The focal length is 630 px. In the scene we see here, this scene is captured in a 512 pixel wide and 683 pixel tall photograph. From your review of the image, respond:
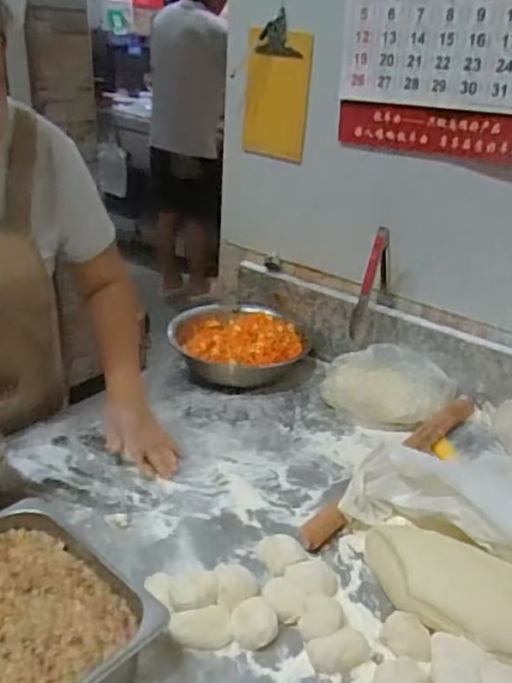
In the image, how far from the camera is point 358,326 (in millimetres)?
1159

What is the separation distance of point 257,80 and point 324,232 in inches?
11.72

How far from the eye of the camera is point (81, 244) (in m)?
1.01

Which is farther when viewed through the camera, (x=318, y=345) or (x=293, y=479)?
(x=318, y=345)

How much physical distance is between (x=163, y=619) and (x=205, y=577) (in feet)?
0.41

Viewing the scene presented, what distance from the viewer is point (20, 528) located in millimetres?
737

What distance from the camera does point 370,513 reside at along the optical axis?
872 mm

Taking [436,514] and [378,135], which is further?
[378,135]

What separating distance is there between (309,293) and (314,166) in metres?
0.24

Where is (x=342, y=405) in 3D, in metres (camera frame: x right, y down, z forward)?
(0.164, 0.122, 1.167)

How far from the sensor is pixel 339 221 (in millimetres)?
1178

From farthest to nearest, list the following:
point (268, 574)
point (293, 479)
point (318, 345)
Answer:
point (318, 345) > point (293, 479) > point (268, 574)

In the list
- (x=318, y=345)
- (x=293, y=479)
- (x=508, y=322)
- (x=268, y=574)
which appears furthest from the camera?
(x=318, y=345)

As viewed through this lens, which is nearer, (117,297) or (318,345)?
(117,297)

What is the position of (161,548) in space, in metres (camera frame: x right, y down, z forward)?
(-0.125, 0.277, 0.821)

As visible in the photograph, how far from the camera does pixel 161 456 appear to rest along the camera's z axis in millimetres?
962

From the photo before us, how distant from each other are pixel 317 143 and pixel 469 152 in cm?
28.7

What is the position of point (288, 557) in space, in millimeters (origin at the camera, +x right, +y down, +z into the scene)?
(43, 281, 793)

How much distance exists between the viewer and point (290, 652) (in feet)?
2.24

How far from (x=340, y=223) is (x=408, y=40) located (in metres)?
0.31

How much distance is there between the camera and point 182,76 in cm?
269.2

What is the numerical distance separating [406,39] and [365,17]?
0.262ft

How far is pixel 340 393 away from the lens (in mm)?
1171
